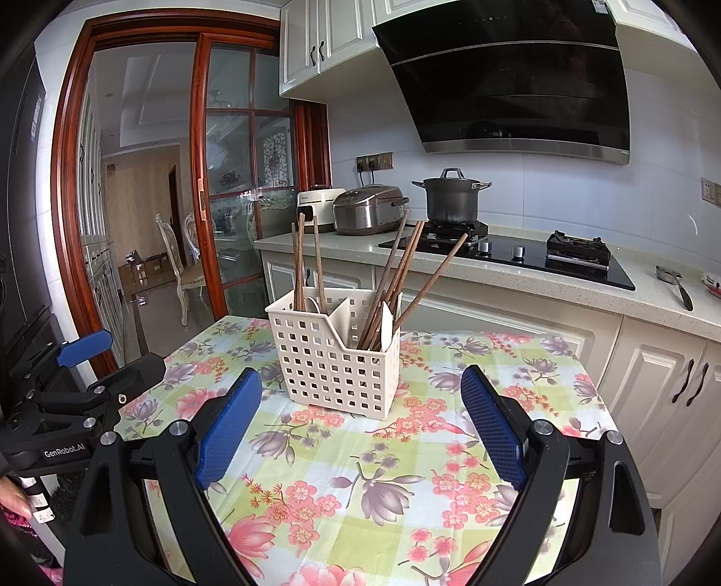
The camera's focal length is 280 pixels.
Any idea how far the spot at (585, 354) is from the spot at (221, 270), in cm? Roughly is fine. 164 cm
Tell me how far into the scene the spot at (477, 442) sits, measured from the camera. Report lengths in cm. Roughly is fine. 28 cm
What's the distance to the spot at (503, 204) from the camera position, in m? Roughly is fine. 1.05 m
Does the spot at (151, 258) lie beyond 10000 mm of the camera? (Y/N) N
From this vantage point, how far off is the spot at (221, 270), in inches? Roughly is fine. 56 in
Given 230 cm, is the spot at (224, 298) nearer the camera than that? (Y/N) Y
